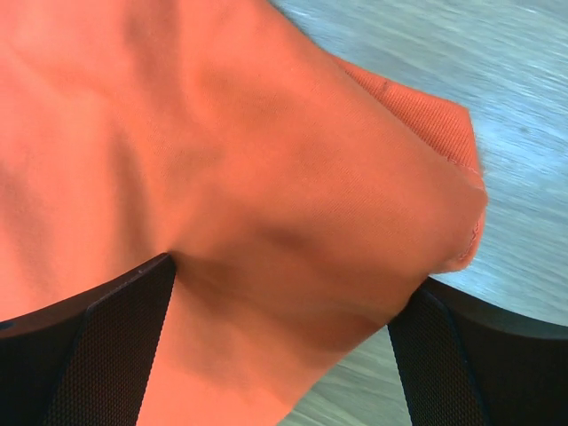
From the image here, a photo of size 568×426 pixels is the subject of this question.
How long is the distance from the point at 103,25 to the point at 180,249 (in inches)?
3.49

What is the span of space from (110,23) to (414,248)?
0.436ft

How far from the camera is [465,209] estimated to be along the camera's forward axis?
0.111 m

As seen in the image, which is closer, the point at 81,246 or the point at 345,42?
the point at 345,42

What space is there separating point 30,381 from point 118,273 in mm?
89

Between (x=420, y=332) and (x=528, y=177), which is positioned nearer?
(x=420, y=332)

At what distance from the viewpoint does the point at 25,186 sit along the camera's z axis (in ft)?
0.505

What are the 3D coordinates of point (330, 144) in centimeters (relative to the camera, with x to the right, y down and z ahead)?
(1.5, -2.4, 11.6)

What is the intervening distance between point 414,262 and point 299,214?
42mm

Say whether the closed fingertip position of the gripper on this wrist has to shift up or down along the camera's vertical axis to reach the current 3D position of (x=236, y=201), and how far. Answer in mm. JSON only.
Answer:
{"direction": "up", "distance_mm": 24}

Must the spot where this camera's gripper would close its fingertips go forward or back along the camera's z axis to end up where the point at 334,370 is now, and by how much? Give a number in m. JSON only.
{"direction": "forward", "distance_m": 0.027}

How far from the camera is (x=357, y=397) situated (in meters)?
0.179

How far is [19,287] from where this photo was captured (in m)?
0.163

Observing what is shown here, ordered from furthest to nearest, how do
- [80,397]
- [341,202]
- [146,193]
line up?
[146,193], [341,202], [80,397]

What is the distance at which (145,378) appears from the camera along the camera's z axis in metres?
0.120

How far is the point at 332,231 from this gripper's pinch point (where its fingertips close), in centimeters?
3.8

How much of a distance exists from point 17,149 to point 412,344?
0.177 metres

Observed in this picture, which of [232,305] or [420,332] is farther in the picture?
[232,305]

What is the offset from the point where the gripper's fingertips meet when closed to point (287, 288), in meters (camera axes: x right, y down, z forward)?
(0.007, 0.009, -0.014)

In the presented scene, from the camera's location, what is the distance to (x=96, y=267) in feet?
0.505

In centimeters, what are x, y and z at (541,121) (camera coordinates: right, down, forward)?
(8.9, -3.3, 12.1)

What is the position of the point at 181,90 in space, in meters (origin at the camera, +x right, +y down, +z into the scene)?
(-0.038, -0.045, 0.126)

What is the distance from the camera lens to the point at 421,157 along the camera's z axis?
4.41 inches

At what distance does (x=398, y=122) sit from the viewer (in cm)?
11.5

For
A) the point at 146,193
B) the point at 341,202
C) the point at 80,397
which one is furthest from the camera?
the point at 146,193

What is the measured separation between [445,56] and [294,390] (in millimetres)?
148

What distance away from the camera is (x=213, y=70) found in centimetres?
12.0
